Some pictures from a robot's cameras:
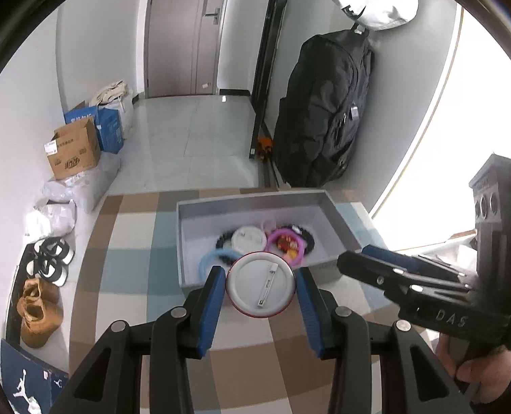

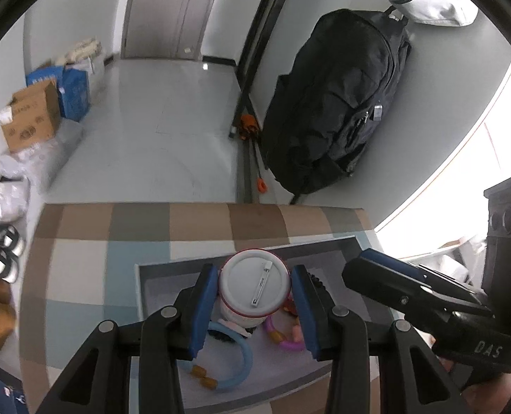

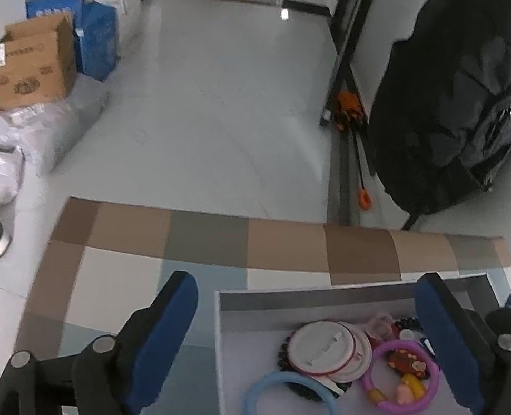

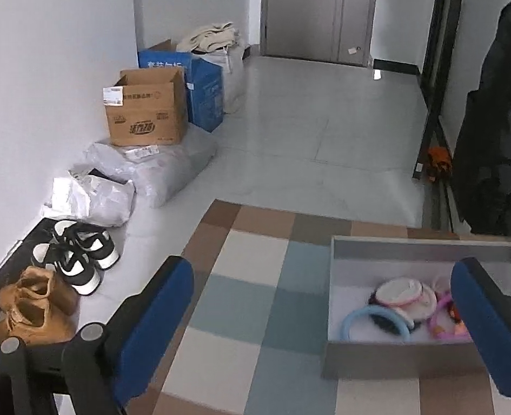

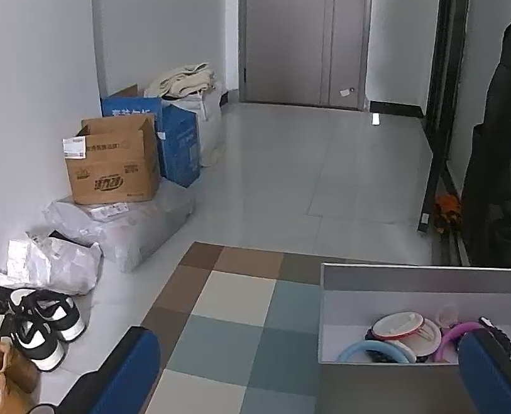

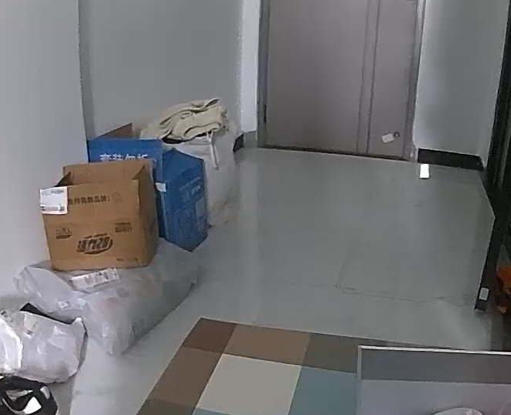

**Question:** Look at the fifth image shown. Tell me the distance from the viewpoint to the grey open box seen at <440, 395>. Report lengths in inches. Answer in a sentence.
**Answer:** From where the picture was taken, the grey open box seen at <440, 395> is about 7.8 in away.

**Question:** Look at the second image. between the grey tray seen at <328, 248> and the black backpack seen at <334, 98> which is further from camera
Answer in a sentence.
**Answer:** Between the grey tray seen at <328, 248> and the black backpack seen at <334, 98>, the object deeper in the scene is the black backpack.

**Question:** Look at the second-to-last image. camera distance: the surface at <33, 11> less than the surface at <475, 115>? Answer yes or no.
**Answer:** yes

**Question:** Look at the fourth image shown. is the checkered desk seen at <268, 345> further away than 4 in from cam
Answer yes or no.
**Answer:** yes

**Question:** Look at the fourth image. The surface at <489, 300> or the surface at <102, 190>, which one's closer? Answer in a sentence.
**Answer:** Of the surface at <102, 190> and the surface at <489, 300>, nearest the camera position is the surface at <489, 300>.

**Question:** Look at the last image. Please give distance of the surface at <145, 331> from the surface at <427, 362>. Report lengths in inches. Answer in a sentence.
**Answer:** distance from the surface at <145, 331> to the surface at <427, 362> is roughly 35.8 in

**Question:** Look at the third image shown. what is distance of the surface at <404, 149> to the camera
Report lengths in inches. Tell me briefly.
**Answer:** The depth of the surface at <404, 149> is 17.4 in.

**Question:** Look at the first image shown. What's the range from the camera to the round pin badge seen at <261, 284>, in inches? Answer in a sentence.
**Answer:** The camera is separated from the round pin badge seen at <261, 284> by 4.5 in.

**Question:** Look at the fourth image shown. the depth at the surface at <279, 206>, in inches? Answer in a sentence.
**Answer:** The image puts the surface at <279, 206> at a depth of 40.7 in.

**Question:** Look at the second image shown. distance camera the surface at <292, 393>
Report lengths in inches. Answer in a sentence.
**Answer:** The image puts the surface at <292, 393> at a depth of 5.2 in.

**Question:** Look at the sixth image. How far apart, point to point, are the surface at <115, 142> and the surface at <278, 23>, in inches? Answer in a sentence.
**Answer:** The direct distance between the surface at <115, 142> and the surface at <278, 23> works out to 57.8 in.

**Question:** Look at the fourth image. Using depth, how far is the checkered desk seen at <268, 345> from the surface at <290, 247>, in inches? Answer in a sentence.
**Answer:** Going straight from the checkered desk seen at <268, 345> to the surface at <290, 247> covers 4.4 in.

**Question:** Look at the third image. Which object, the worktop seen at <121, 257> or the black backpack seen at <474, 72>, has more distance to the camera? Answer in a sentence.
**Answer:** Of the pair the worktop seen at <121, 257> and the black backpack seen at <474, 72>, the one farther out is the black backpack.

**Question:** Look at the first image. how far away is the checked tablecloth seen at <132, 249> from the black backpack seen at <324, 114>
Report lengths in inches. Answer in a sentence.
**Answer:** Between the black backpack seen at <324, 114> and the checked tablecloth seen at <132, 249>, the distance is 17.4 in.

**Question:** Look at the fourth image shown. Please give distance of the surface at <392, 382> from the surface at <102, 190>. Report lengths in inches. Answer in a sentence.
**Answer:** The actual distance between the surface at <392, 382> and the surface at <102, 190> is close to 38.1 in.

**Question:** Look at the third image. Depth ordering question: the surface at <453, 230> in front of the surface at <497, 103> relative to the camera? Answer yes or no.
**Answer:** no

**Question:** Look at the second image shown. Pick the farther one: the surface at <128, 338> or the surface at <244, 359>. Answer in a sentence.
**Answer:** Of the surface at <128, 338> and the surface at <244, 359>, the more remote from the camera is the surface at <244, 359>.

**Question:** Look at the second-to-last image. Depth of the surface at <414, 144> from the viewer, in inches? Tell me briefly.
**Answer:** The surface at <414, 144> sits 73.9 in from the camera.

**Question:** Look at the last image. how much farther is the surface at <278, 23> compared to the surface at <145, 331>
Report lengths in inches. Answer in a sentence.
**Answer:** How much farther the surface at <278, 23> is than the surface at <145, 331> from the camera: 54.3 in.

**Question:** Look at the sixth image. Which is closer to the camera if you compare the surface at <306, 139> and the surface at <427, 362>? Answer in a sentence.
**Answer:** When the surface at <306, 139> and the surface at <427, 362> are compared by distance to the camera, the closer is the surface at <427, 362>.

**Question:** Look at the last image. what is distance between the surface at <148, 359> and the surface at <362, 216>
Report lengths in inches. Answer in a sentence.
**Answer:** The real-world distance between the surface at <148, 359> and the surface at <362, 216> is approximately 39.4 in.

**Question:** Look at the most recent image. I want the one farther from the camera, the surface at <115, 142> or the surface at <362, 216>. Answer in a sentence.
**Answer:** Looking at the surface at <115, 142> and the surface at <362, 216>, the one further back is the surface at <362, 216>.

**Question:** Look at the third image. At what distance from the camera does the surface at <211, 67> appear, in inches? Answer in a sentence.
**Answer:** From the lens, the surface at <211, 67> is about 49.6 in away.

